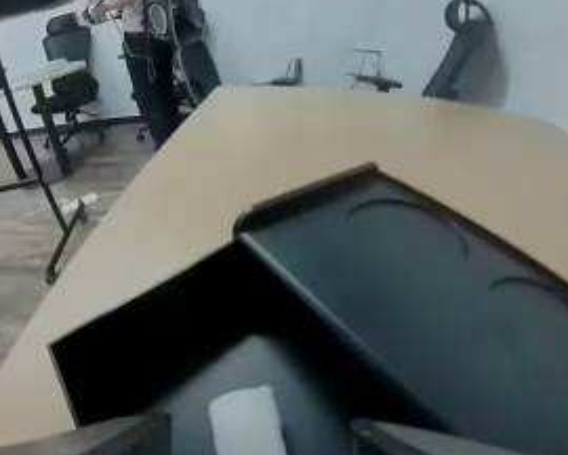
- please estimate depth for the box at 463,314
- about 15.9 centimeters
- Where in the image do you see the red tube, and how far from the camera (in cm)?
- There isn't a red tube in this view.
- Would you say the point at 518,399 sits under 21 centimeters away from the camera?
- yes
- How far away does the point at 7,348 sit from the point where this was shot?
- about 100.6 centimeters
